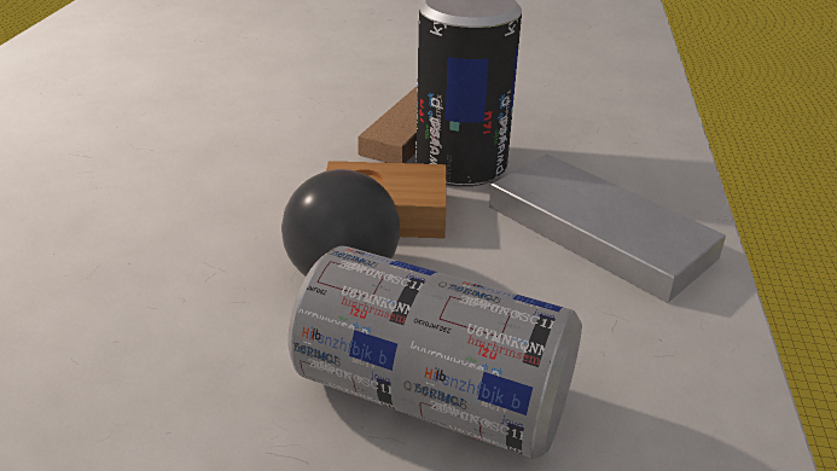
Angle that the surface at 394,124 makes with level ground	0 deg
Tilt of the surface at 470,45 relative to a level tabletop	90 deg
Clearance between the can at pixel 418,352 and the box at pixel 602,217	0.09 m
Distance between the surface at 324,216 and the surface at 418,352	0.11 m
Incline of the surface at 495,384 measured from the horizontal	57 deg
